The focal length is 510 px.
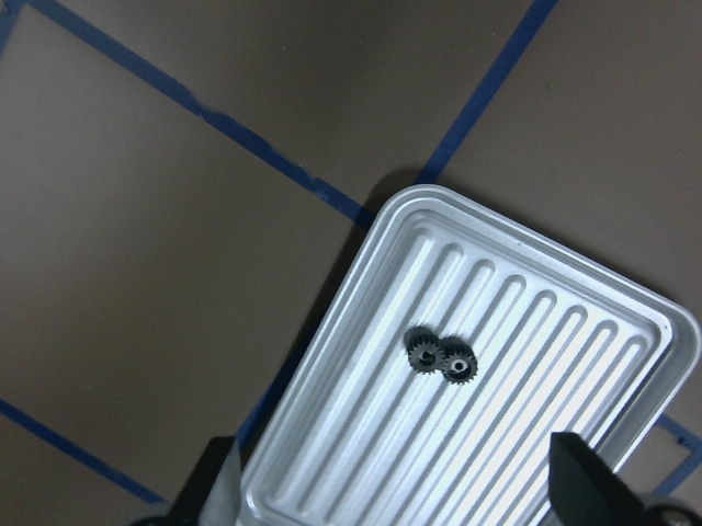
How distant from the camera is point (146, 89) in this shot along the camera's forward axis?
0.928ft

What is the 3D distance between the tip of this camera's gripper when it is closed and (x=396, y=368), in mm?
151

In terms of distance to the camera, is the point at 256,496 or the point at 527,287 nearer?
the point at 527,287

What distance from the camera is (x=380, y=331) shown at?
306mm

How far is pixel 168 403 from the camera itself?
0.33 metres

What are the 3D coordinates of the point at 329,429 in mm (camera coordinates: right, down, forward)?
(-15, 105, 324)

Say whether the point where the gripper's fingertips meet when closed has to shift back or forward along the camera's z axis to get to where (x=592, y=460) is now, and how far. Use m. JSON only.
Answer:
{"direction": "back", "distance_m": 0.034}

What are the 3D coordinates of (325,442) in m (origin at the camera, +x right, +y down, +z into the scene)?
(-0.018, 0.115, 0.326)

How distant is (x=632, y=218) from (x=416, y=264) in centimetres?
12.1

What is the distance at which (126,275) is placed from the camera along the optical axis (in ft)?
1.02

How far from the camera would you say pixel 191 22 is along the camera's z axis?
273 millimetres

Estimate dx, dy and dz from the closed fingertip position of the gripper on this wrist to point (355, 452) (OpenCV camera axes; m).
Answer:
(-0.010, 0.063, 0.166)

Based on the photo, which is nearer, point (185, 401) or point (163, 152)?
point (163, 152)

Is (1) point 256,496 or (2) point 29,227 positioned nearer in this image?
(2) point 29,227

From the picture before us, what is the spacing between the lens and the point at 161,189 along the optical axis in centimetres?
29.7

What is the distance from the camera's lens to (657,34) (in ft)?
0.85

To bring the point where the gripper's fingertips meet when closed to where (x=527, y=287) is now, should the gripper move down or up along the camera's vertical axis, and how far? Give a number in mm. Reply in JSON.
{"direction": "up", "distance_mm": 44}

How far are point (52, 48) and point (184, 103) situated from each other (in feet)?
0.26

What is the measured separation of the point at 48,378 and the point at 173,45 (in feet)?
0.74

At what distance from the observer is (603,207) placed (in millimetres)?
282

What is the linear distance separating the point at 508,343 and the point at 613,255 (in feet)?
0.25

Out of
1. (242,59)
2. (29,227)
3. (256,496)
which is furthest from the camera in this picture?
(256,496)

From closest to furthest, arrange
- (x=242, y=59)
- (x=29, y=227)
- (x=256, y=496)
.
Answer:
(x=242, y=59), (x=29, y=227), (x=256, y=496)

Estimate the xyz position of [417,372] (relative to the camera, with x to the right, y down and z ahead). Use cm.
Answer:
(3.9, 6.6, 31.0)

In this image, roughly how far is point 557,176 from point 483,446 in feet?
0.56

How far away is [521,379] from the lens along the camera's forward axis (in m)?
0.31

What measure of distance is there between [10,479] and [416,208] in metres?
0.34
